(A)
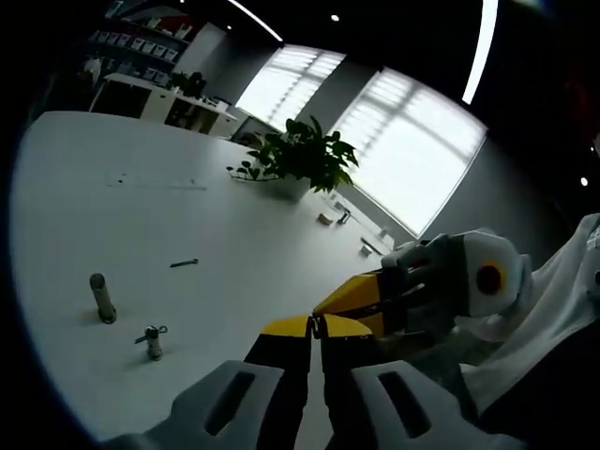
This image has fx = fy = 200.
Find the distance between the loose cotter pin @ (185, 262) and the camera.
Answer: The distance from the camera to the loose cotter pin @ (185, 262) is 26.7 centimetres.
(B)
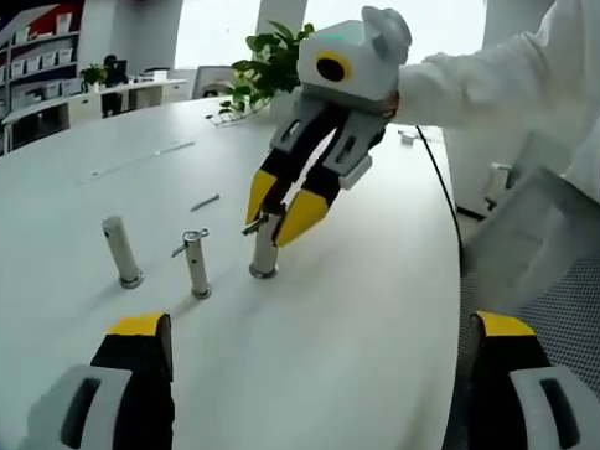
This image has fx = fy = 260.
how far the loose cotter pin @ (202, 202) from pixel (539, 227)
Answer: Pixel (539, 227) lies at a distance from the loose cotter pin @ (202, 202) of about 42.7 centimetres.
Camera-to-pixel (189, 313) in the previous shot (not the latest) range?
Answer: Along the camera's viewing axis, pixel (189, 313) in the previous shot (not the latest) is 20.9 centimetres out.
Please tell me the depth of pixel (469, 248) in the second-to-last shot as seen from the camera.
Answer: In camera coordinates, pixel (469, 248) in the second-to-last shot has a depth of 12.4 centimetres.
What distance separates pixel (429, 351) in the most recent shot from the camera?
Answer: Looking through the camera, pixel (429, 351) in the most recent shot is about 18.7 centimetres away.
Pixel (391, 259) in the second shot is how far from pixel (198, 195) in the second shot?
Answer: The distance from pixel (198, 195) in the second shot to pixel (391, 259) in the second shot is 27.8 centimetres.
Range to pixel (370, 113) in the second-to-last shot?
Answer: The z-distance from the camera to pixel (370, 113) in the second-to-last shot is 228.0 centimetres.
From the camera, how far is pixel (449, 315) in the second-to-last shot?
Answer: Pixel (449, 315) in the second-to-last shot sits 13.7 centimetres from the camera.
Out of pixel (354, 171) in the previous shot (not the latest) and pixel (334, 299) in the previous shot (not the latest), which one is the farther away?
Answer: Out of pixel (354, 171) in the previous shot (not the latest) and pixel (334, 299) in the previous shot (not the latest), the one further from the camera is pixel (354, 171) in the previous shot (not the latest).
